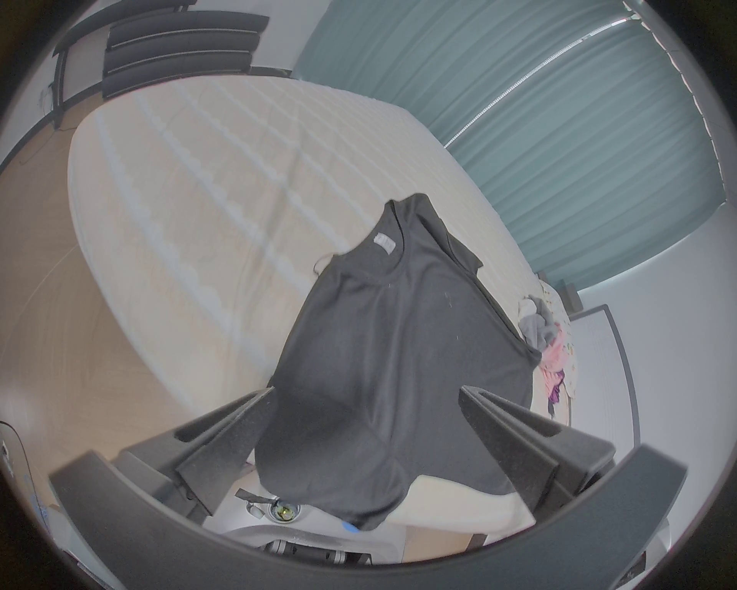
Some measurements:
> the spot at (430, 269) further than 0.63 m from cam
Nope.
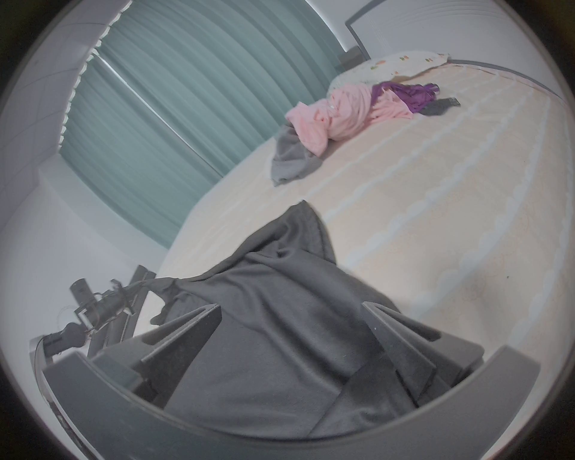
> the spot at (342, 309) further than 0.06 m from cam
Yep.
